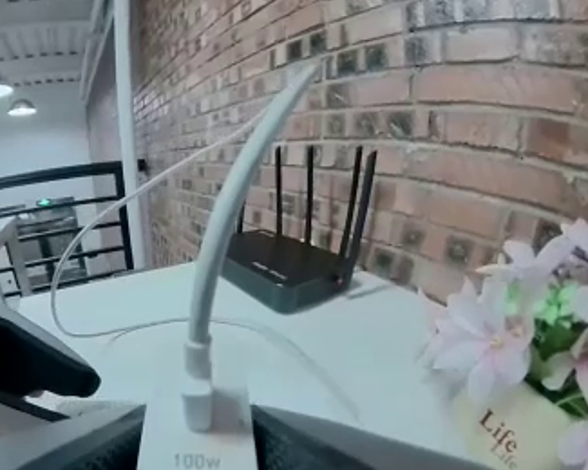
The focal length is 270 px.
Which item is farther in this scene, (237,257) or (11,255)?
(11,255)

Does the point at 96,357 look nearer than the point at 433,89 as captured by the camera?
Yes

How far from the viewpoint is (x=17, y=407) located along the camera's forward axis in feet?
0.21

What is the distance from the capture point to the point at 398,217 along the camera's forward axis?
0.49 m

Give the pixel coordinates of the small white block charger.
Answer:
[194,461]

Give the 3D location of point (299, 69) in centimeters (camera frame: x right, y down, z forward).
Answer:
(2.8, -36.8, 58.9)

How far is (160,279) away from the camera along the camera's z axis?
43.0 centimetres

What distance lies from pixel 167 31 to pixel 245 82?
29.03 inches

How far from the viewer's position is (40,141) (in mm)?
3086

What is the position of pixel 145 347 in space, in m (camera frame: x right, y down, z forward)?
(-0.162, 0.128, 0.257)

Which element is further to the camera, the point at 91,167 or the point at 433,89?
the point at 91,167

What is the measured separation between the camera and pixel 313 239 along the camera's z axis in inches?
25.13

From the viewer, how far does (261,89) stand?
68.7 centimetres

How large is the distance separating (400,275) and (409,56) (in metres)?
0.36

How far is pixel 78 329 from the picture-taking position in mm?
259

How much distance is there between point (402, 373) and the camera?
27.7 centimetres

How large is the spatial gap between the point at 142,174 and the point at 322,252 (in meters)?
1.54

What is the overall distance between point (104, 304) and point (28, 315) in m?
0.12
